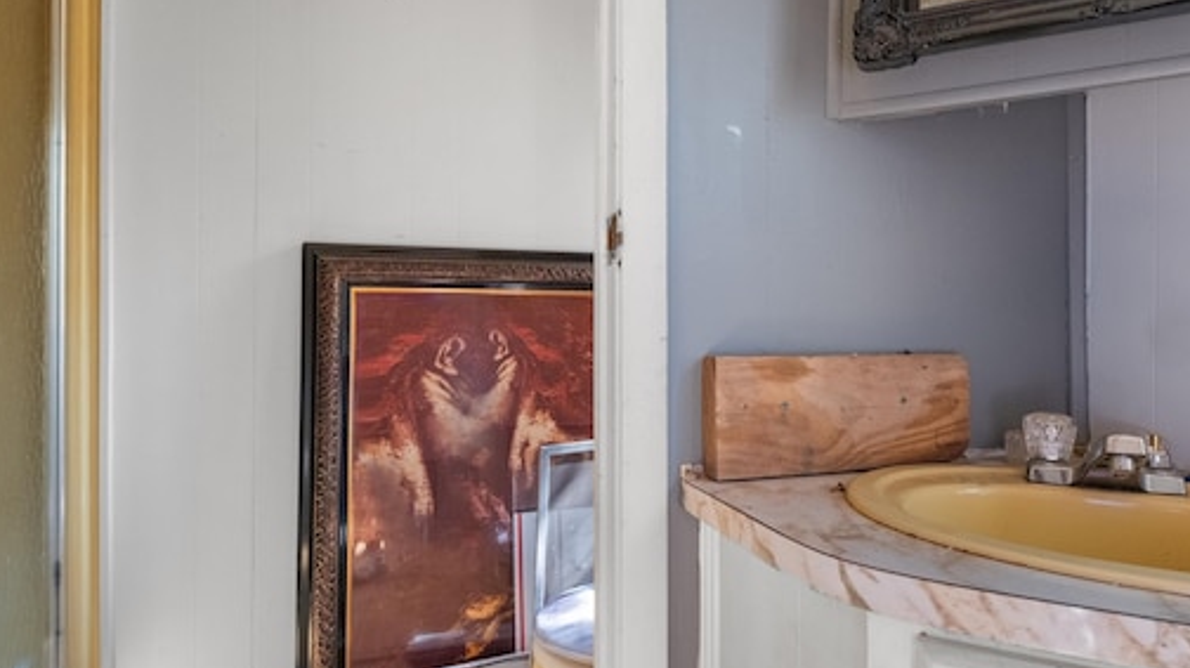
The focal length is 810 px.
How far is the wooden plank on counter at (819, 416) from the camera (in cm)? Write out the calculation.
Edge pixels: (701, 418), (971, 411)
Physical size ~ 29.9 cm
Size in pixels = sqrt((971 - 701)**2 + (418 - 411)**2) = 270 px
Depth = focal length * physical size / size in pixels = 810 * 29.9 / 270 = 89.7 cm
